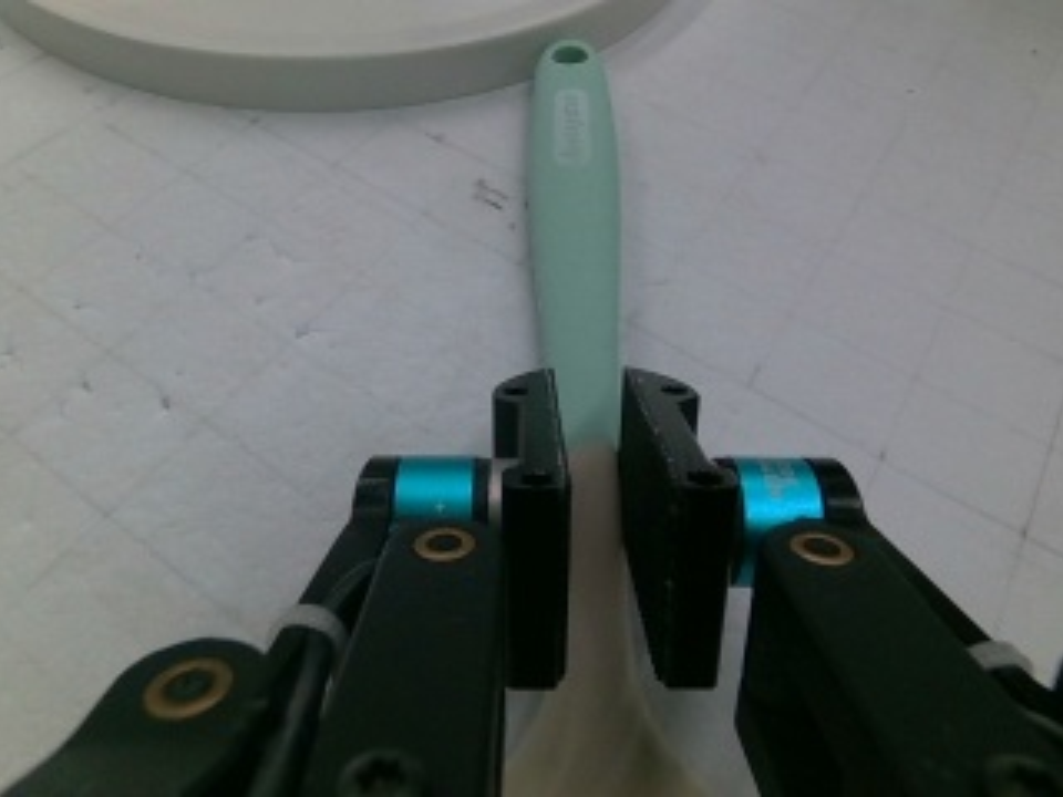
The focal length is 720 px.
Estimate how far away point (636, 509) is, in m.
0.089
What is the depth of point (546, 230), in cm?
12.6
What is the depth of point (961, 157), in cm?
15.9
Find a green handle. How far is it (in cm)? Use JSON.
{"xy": [573, 184], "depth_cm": 12.7}
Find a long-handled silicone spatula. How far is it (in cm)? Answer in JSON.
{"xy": [592, 755], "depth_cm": 8.1}
